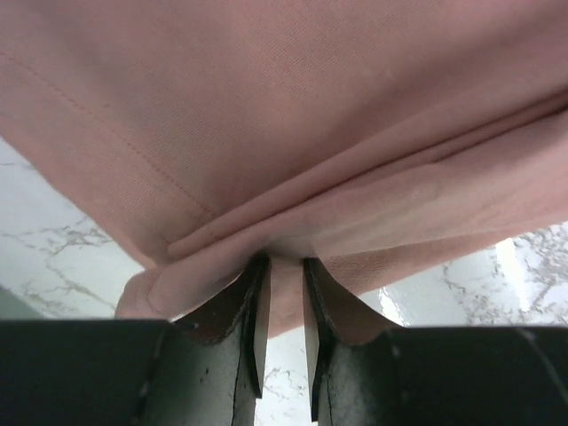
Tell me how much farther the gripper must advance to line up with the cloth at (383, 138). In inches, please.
0.6in.

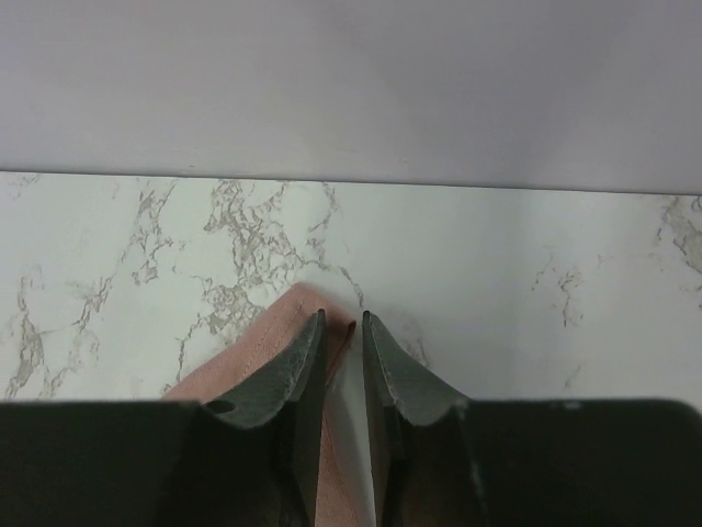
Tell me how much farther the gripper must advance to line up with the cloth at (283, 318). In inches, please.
0.3in.

